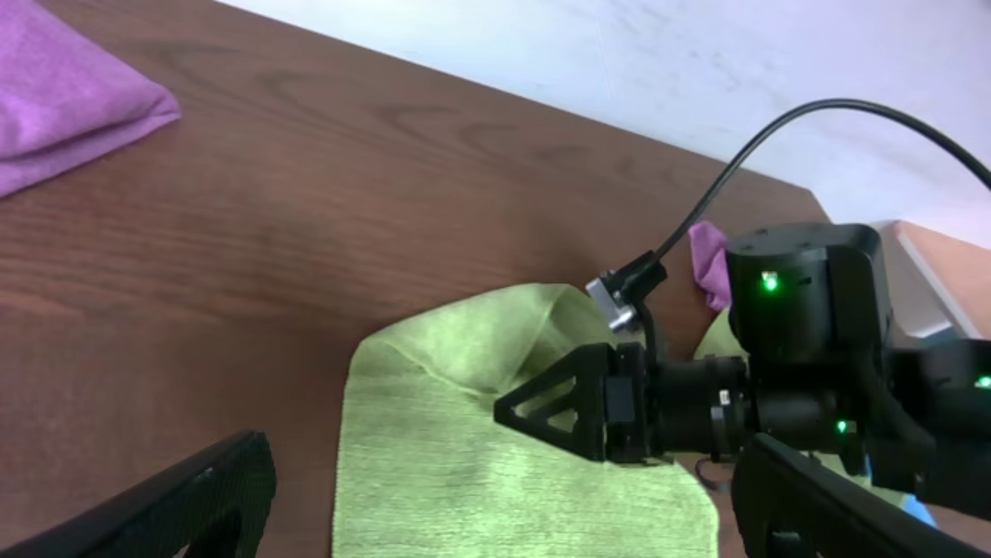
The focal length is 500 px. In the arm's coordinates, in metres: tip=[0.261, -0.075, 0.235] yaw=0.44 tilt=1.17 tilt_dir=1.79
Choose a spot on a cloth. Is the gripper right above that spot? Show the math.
Cloth: pixel (81, 106)
Going straight down, the gripper lands: below the image
Gap right in the image ≈ -0.189 m
Gap up in the image ≈ 0.236 m
Image right, in the arm's axes = (cos(yaw), sin(yaw)) = (cos(0.44), sin(0.44)) = (0.905, 0.426)
Image up, in the arm's axes = (-sin(yaw), cos(yaw)) = (-0.426, 0.905)
Move = gap right * image right + gap up * image up = -0.189 * (0.905, 0.426) + 0.236 * (-0.426, 0.905) = (-0.272, 0.133) m
Goal = tip + move = (0.261, -0.075) + (-0.272, 0.133) = (-0.011, 0.058) m
Distance to move = sqrt((-0.272)^2 + 0.133^2) = 0.303 m
Lined up (within 0.02 m)? 0.303 >= 0.02, so no
